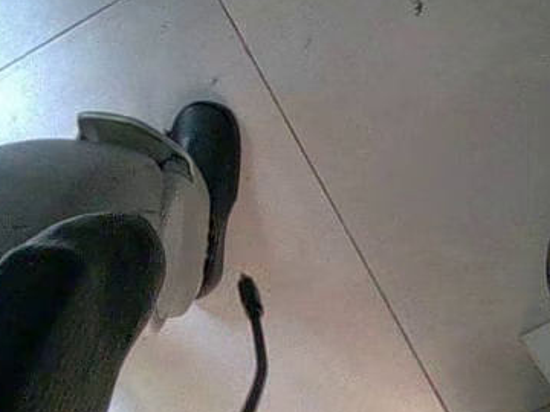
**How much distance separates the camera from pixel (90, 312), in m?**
0.080

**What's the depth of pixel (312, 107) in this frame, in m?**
0.592

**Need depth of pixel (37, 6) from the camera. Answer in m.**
0.590

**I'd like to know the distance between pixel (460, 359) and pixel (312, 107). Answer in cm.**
30.5

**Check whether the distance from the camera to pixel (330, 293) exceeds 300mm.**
Yes.

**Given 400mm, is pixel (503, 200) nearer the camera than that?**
No.

